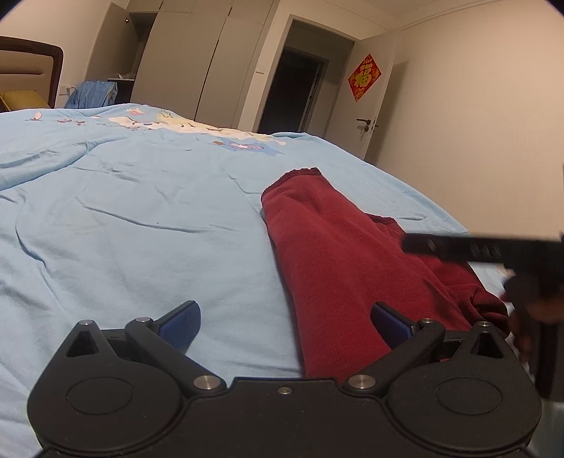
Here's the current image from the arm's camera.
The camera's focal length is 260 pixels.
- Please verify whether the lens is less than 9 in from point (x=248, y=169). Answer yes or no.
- No.
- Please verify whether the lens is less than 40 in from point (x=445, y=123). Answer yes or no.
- No.
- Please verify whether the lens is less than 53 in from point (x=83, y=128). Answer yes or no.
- Yes.
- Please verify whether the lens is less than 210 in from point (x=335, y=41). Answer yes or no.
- Yes.
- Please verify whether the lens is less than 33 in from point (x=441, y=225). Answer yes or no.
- Yes.
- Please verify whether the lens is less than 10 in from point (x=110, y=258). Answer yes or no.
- Yes.
